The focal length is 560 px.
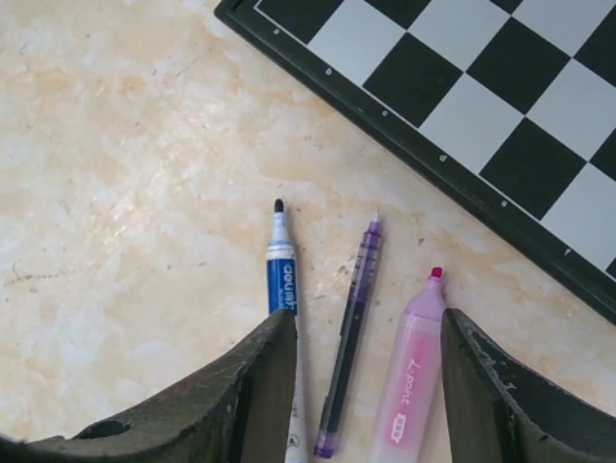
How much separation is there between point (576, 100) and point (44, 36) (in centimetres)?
29.6

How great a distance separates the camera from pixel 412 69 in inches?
10.51

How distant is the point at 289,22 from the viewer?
28.6cm

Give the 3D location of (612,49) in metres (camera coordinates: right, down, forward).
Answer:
(0.142, -0.085, 0.244)

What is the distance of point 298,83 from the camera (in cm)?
30.3

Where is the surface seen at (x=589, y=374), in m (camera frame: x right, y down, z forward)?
(0.132, 0.067, 0.246)

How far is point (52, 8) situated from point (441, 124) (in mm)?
240

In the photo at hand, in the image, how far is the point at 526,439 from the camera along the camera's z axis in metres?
0.066

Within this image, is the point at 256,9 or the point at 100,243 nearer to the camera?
the point at 256,9

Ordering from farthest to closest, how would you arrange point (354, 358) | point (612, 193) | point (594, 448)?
point (354, 358) → point (612, 193) → point (594, 448)

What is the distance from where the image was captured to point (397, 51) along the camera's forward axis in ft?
0.886

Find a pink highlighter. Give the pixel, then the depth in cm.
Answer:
(412, 376), 25.2 cm

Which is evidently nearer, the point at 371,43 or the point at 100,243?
the point at 371,43

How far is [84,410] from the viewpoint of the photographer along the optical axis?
30.5 centimetres

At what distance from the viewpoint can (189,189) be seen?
12.17 inches

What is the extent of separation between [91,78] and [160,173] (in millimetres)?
72

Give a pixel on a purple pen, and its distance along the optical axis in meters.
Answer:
(353, 320), 0.270 meters

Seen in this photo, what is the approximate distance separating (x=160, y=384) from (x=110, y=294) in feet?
0.182

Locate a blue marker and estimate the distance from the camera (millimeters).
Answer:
[283,286], 274 millimeters

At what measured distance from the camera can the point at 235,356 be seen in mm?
109
